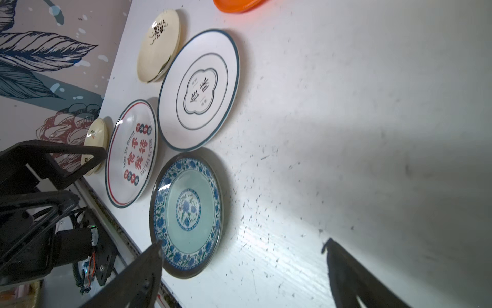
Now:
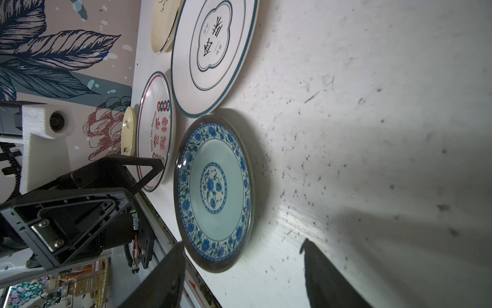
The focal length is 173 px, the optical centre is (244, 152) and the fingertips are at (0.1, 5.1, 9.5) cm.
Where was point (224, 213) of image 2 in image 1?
[196, 231]
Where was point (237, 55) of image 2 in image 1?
[220, 112]
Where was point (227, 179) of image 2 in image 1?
[201, 203]
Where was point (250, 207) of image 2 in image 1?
[219, 227]
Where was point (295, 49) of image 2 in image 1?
[258, 123]
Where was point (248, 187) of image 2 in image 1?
[219, 211]
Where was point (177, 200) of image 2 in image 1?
[152, 218]
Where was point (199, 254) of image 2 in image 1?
[171, 265]
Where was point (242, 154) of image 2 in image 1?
[216, 186]
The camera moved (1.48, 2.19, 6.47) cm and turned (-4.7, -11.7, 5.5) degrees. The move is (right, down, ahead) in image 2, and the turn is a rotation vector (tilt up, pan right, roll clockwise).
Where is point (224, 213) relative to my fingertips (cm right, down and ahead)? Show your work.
Same point in image 1: (196, 231)
Lens distortion: small
With the camera's turn undone = (196, 231) rotated by (4.7, 11.7, -5.5) degrees = (240, 215)
Shift in x = 240 - 224 = 16 px
Pixels from centre = 240 - 244 = -4 px
Depth = (focal length * move right - pixels from centre * move ahead) / shift = (173 * 1.48 - (-4) * 6.47) / 16 = (256.04 - (-25.88)) / 16 = 281.92 / 16 = 17.6 cm
Right of the camera ~ -2.1 cm
Down from the camera ~ 5.8 cm
Offset = (right, down, depth) - fingertips = (-2.1, 5.8, 17.6) - (0.1, 5.1, 9.5) = (-2.2, 0.7, 8.1) cm
If I closed now, would that point be between the fingertips? no
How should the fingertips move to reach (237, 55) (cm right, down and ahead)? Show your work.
Same point in image 1: (220, 112)
Lens distortion: small
With the camera's turn undone = (220, 112) rotated by (4.7, 11.7, -5.5) degrees = (251, 98)
Shift in y = 98 - 55 = 43 px
Pixels from centre = 98 - 152 = -54 px
Depth = (focal length * move down - pixels from centre * move ahead) / shift = (173 * 2.19 - (-54) * 6.47) / 43 = (378.87 - (-349.38)) / 43 = 728.25 / 43 = 16.9 cm
Right of the camera ~ -0.7 cm
Down from the camera ~ -8.8 cm
Offset = (right, down, depth) - fingertips = (-0.7, -8.8, 16.9) - (0.1, 5.1, 9.5) = (-0.8, -13.9, 7.4) cm
If I closed now, would that point be between the fingertips? no
